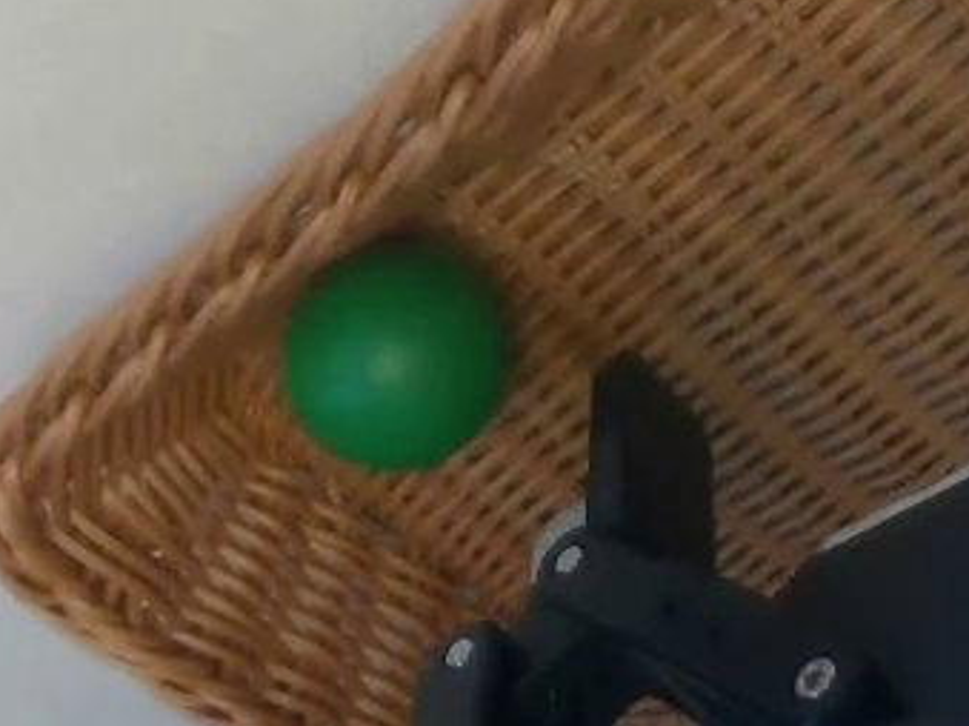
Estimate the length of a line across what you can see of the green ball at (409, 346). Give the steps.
Physical size: about 4.4 cm
Edge pixels: (312, 435), (485, 277)
Size in the image = sqrt((485 - 312)^2 + (435 - 277)^2) = 234 px
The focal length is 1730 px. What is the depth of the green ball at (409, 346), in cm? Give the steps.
Depth = focal length * physical size / size in the image = 1730 * 4.4 / 234 = 32.5 cm
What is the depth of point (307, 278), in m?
0.309
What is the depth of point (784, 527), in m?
0.384
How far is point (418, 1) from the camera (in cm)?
32.2
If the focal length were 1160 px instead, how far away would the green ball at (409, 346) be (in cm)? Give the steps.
Depth = focal length * physical size / size in the image = 1160 * 4.4 / 234 = 21.8 cm
